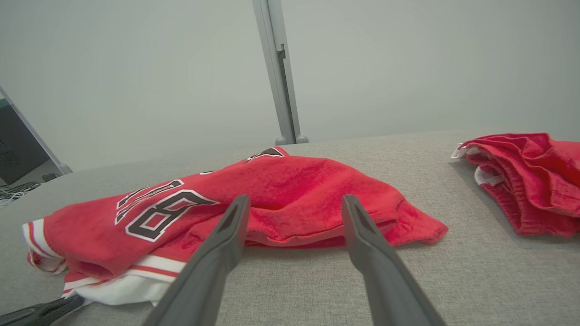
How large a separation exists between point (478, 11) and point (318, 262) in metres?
0.688

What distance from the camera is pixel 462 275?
0.541 ft

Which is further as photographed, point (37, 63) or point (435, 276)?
point (37, 63)

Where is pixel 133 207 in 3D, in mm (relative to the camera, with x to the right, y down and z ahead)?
(-128, 36, 181)

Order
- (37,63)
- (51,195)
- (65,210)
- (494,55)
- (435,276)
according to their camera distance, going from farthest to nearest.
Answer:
(37,63), (494,55), (51,195), (65,210), (435,276)

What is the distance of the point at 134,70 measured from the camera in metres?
0.709

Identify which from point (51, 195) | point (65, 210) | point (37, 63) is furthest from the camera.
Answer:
point (37, 63)

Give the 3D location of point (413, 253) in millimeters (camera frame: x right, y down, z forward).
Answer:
(105, 77, 186)

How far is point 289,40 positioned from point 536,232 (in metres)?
0.619

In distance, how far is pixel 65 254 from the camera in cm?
17.2

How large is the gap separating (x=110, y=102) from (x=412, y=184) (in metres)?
0.941

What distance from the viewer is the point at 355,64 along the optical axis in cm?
62.6

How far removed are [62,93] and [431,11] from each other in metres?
1.151

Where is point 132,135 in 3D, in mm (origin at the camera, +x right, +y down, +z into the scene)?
(-582, -101, 838)

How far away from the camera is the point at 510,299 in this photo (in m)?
0.145

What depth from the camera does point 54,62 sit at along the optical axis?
0.720 metres

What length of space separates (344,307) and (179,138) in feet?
2.689

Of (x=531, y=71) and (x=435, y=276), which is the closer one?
(x=435, y=276)

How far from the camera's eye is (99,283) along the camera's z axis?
0.183 metres

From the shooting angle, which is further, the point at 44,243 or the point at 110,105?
the point at 110,105

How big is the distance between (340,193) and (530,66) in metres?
0.738

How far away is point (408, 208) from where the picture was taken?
20.0 centimetres

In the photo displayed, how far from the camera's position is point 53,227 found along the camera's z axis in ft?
0.596
